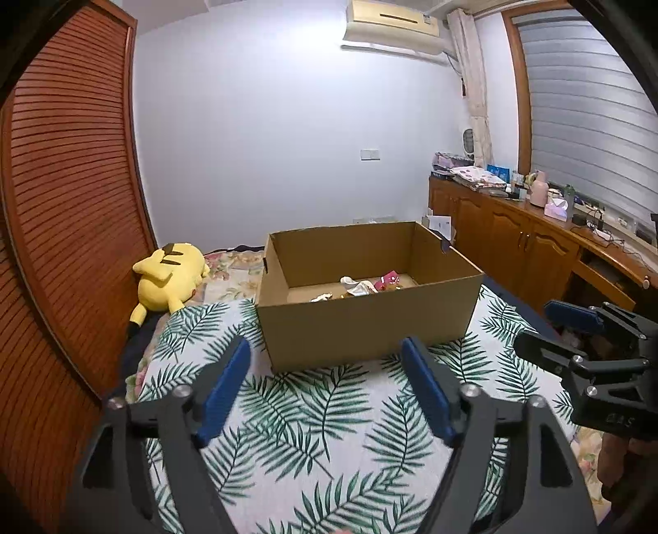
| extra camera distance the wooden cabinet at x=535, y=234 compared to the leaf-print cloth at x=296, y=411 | 80 cm |
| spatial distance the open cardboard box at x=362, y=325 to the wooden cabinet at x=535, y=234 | 141 cm |
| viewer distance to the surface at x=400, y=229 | 50 cm |
